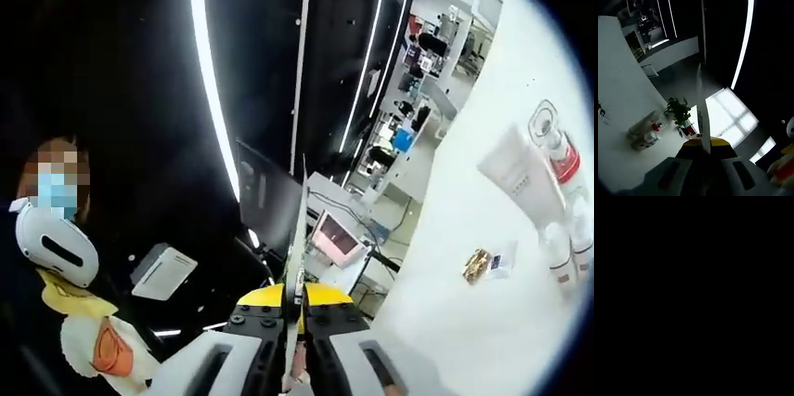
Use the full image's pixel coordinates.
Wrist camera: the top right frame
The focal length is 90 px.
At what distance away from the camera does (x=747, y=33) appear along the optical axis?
41.84 inches

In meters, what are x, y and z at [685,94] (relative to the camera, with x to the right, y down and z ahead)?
(-0.378, -0.106, 3.000)

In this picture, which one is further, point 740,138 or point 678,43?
point 678,43

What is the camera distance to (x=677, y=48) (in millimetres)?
2615

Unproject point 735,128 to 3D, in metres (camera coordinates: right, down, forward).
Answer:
(1.188, 0.940, 2.330)

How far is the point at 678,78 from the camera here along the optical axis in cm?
335.6

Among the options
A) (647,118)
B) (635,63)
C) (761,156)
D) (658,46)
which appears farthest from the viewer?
(658,46)

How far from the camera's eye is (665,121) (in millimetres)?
888

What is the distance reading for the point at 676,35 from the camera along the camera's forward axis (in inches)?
160.68

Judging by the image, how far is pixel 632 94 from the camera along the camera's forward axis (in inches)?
18.28

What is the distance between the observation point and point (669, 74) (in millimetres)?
3491

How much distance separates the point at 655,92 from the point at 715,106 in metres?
2.023

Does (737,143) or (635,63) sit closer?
(635,63)

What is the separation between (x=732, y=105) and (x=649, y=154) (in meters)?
2.807

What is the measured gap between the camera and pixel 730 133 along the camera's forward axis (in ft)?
7.488

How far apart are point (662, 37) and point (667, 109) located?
5.720 metres

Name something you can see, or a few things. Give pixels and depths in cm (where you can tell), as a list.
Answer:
- white table [608,81]
- potted plant [678,111]: 104.4 cm
- thin flat sachet [703,120]

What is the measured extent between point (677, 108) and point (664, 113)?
19.4cm
